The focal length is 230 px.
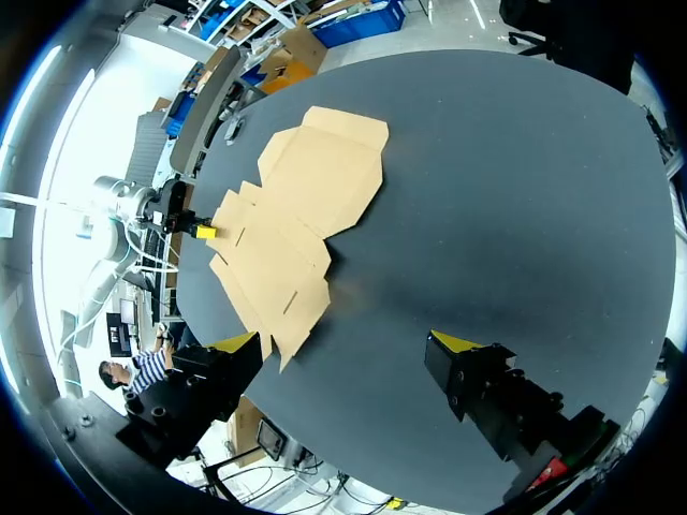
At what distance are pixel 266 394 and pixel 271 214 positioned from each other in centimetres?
32.2

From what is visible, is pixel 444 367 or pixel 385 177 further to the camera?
pixel 385 177

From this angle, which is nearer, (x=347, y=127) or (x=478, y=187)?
(x=478, y=187)

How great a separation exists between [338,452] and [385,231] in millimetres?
328

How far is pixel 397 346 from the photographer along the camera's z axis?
0.755 ft

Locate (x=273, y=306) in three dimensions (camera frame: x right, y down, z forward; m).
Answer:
(-0.116, 0.077, 0.341)

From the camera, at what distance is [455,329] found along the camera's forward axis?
0.200m

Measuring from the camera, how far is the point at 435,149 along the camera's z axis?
230mm

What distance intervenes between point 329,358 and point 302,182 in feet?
0.857

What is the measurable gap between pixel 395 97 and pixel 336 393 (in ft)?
1.393

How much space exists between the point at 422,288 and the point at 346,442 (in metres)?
0.246

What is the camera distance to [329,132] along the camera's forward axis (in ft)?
1.048

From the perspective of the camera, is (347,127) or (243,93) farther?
(243,93)

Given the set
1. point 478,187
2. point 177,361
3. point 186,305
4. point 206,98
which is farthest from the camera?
point 206,98

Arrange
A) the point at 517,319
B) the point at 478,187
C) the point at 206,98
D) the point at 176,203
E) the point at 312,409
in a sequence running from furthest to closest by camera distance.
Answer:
the point at 206,98
the point at 176,203
the point at 312,409
the point at 478,187
the point at 517,319

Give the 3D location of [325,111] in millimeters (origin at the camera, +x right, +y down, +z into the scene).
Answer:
(-35, -253, 329)

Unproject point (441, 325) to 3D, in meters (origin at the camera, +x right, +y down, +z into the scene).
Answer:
(0.097, 0.069, 0.208)

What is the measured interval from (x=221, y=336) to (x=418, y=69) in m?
0.640

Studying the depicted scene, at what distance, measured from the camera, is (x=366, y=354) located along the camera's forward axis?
248 mm

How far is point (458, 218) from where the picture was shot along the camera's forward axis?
0.211 meters

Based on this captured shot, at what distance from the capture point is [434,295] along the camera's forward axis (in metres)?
0.217

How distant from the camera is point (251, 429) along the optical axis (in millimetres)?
1023

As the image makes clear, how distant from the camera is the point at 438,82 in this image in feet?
0.754
